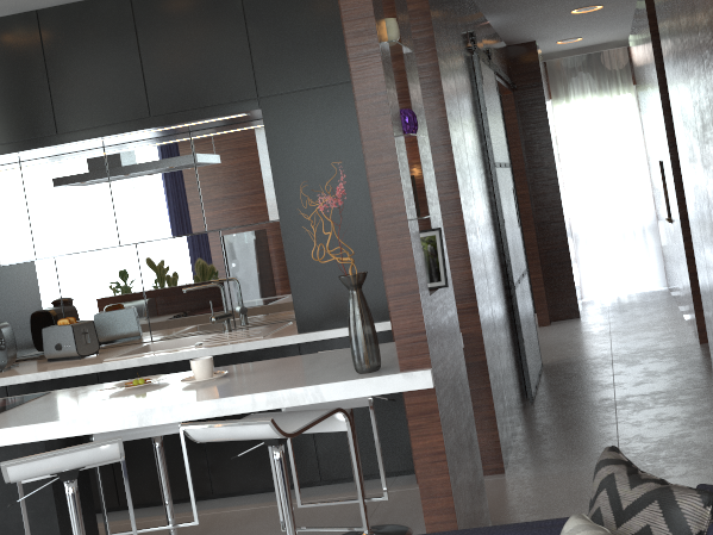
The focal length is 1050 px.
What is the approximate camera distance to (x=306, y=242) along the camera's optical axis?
5138mm

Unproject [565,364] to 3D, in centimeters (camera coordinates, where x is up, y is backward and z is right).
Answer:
(-68, -734, 147)

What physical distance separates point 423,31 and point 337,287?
4.24 feet

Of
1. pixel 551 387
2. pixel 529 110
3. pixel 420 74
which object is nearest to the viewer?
pixel 420 74

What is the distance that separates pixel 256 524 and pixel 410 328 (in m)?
1.73

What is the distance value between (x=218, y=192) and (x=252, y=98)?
2.48 ft

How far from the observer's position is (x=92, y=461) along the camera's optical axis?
11.8 feet

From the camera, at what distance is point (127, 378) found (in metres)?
5.41

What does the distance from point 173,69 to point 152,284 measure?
4.54 feet

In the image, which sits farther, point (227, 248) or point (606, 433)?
point (227, 248)

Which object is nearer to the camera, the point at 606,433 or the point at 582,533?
the point at 582,533

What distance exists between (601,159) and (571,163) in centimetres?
31

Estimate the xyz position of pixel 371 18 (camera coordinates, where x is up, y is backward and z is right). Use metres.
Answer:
(0.82, -3.43, 0.05)

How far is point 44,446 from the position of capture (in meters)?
4.03

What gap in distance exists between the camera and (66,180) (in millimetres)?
5910

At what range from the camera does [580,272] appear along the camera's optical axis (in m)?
10.7

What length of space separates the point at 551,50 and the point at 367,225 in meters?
5.88

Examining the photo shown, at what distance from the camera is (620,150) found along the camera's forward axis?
1046 centimetres

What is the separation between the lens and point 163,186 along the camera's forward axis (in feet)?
19.0

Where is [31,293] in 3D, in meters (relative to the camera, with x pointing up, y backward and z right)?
(-0.14, -6.23, -1.85)

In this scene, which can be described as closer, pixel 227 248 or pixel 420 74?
pixel 420 74

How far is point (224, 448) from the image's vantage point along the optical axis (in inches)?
210

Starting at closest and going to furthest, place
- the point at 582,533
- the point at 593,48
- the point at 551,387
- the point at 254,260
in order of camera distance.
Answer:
the point at 582,533 < the point at 254,260 < the point at 551,387 < the point at 593,48
